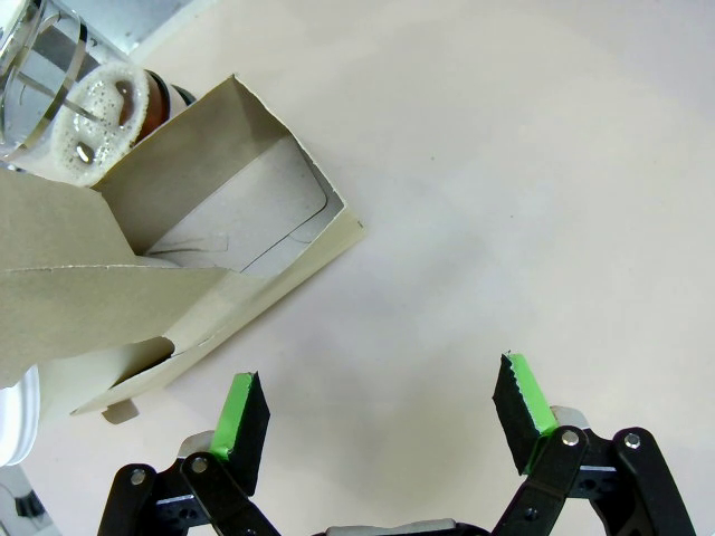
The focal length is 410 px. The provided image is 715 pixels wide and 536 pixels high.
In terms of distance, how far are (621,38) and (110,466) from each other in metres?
0.527

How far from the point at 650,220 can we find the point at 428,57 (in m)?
0.184

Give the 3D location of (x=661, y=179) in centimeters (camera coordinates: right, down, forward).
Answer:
(20.7, -6.4, 21.5)

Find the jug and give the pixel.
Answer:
[46, 67]

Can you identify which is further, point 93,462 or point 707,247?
point 93,462

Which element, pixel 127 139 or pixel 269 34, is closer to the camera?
pixel 127 139

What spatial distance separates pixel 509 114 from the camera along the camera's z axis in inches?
9.19

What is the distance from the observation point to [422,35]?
0.244m

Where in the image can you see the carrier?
(169, 279)

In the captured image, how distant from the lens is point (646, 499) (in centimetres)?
6.3

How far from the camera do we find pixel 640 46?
220 mm

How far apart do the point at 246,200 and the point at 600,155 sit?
0.769 feet

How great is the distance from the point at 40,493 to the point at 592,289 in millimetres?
519

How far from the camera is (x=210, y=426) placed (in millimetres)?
251

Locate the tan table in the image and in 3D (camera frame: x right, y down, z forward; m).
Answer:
(525,168), at (0.104, -0.065, 0.230)

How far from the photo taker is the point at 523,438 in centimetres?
10.6

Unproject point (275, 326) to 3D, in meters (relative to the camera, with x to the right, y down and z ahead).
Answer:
(-0.051, 0.033, 0.248)

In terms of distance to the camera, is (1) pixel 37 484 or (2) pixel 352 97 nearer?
(2) pixel 352 97

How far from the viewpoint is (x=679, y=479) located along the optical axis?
200mm

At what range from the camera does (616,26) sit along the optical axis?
22.3 cm
